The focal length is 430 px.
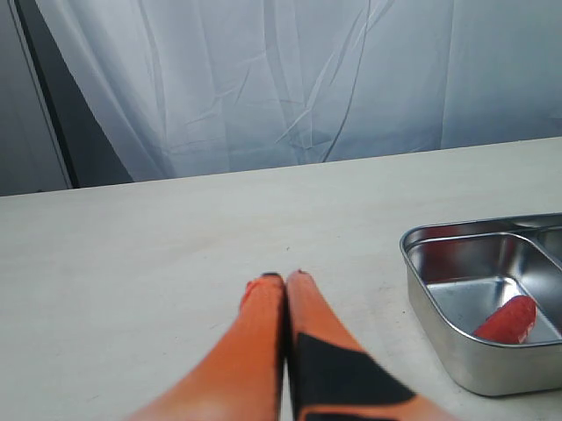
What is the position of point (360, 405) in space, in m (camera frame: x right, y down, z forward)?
(0.011, 0.030, 0.061)

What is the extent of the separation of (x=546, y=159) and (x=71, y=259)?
69.3 cm

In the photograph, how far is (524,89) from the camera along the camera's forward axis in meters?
0.798

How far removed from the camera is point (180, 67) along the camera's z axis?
0.715m

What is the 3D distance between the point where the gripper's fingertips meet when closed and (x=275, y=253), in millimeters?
380

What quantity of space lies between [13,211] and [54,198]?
0.056 metres

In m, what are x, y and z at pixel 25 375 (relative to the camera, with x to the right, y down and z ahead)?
(-0.214, 0.155, 0.366)

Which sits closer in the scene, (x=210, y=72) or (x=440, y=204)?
(x=440, y=204)

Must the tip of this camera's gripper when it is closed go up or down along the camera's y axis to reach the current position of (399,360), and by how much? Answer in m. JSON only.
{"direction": "down", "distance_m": 0.106}

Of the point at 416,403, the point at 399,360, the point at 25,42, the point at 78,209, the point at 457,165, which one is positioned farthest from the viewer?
the point at 25,42

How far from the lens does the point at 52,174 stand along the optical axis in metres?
1.001

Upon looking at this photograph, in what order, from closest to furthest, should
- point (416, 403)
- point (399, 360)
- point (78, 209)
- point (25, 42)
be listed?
point (416, 403) → point (399, 360) → point (78, 209) → point (25, 42)

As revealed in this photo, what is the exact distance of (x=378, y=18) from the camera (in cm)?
71.6

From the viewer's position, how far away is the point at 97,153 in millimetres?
957

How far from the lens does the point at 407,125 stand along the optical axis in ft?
2.635

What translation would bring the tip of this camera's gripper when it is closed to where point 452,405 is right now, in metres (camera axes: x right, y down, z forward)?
(0.123, 0.123, 0.196)

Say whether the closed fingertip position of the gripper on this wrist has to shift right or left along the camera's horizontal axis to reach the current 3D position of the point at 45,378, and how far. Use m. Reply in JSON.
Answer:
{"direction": "left", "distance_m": 0.196}

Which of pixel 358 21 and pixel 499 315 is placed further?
pixel 358 21

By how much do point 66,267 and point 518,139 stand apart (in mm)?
807

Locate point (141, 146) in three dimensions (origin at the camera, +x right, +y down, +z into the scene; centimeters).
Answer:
(-25.3, -8.3, 79.5)

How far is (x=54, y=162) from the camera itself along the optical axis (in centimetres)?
99.0

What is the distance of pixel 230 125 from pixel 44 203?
0.318m

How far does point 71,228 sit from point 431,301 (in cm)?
46.6

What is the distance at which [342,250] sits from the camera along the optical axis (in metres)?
0.495

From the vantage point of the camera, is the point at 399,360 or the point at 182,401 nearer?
the point at 182,401

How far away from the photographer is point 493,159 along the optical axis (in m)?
0.689

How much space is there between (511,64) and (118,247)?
715mm
